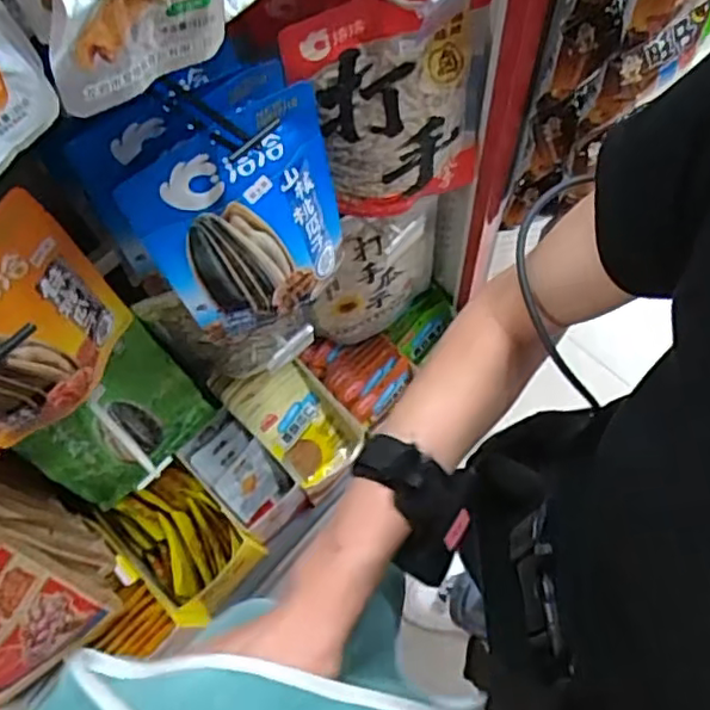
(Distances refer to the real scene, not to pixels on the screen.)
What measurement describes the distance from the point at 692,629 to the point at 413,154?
0.463 metres

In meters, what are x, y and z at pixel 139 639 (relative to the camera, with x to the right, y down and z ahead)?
(-0.265, 0.344, 0.939)

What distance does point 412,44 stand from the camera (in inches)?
22.29

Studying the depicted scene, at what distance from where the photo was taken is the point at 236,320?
60.8 cm

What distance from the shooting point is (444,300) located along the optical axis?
109.3cm

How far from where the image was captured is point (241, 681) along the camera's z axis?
1.164ft

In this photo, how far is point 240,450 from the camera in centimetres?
104.0

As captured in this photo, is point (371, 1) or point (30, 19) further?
point (371, 1)

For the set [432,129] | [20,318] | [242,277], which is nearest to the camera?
[20,318]

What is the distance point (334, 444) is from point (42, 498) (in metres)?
0.417

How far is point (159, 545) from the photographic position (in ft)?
3.237

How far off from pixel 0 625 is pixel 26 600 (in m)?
0.033

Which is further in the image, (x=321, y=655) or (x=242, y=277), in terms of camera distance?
(x=242, y=277)

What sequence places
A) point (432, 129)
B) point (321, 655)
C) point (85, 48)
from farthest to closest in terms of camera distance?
point (432, 129) → point (321, 655) → point (85, 48)

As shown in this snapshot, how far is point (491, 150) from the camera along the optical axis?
28.96 inches

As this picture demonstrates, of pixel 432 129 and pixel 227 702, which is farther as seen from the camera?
pixel 432 129

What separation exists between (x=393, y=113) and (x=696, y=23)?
10.57 inches

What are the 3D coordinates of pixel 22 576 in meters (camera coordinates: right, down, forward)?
(-0.336, 0.218, 0.769)

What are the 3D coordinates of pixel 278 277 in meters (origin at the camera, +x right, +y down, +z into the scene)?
(-0.062, -0.068, 0.582)

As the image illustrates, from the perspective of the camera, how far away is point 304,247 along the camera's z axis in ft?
1.904

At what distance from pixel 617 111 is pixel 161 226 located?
1.294 ft

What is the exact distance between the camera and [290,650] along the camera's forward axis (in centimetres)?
37.0

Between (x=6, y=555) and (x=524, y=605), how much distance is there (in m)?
0.549
